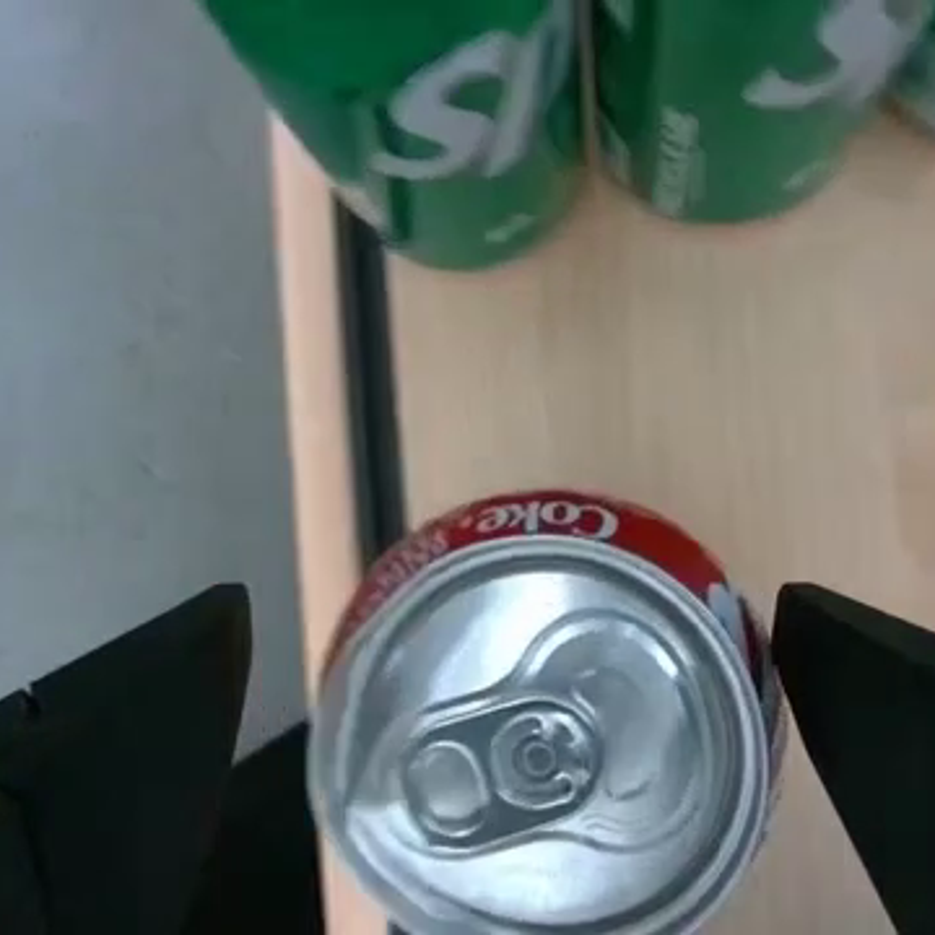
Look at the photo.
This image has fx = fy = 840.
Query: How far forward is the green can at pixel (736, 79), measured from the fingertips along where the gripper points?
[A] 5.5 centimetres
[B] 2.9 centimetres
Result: [A] 5.5 centimetres
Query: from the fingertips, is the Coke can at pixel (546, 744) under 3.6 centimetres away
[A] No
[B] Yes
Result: [B] Yes
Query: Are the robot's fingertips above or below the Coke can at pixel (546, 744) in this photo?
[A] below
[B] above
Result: [B] above
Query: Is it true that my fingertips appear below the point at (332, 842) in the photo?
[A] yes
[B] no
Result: [B] no
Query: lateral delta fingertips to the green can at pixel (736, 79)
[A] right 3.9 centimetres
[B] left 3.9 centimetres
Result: [A] right 3.9 centimetres
